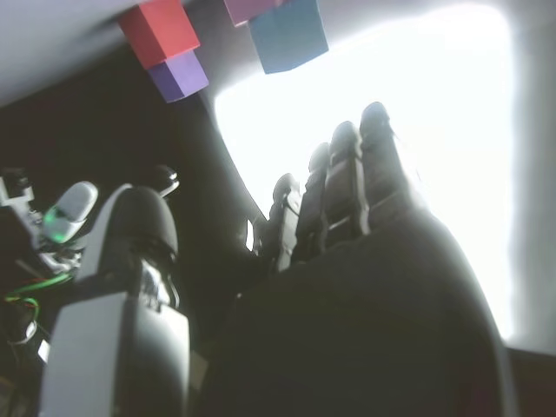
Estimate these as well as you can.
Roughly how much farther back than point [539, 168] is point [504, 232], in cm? 8.1 cm
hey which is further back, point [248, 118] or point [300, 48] point [248, 118]
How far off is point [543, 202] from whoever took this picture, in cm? 45.5 cm
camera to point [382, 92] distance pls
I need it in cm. 47.0 cm
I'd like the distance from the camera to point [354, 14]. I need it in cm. 42.3 cm
